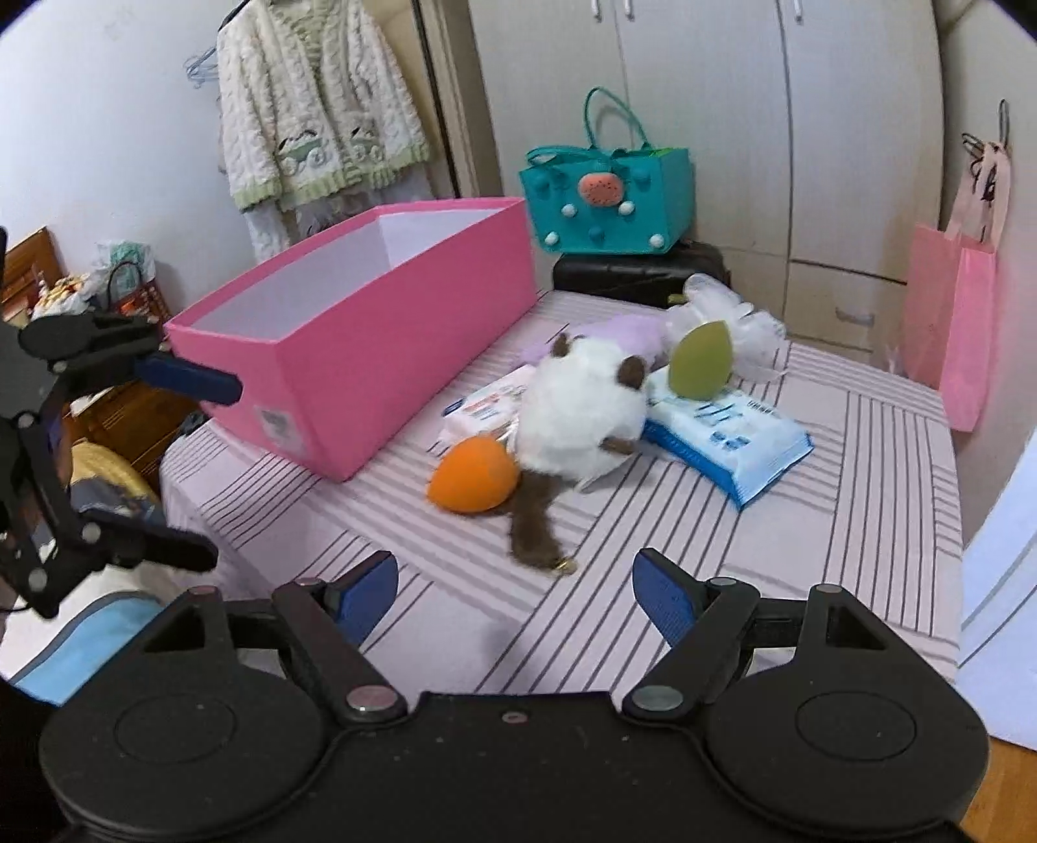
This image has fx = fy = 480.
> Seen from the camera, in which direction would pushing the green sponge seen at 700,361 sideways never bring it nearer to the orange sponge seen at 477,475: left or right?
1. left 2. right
2
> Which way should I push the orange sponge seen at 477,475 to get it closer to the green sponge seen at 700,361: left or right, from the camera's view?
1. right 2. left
1
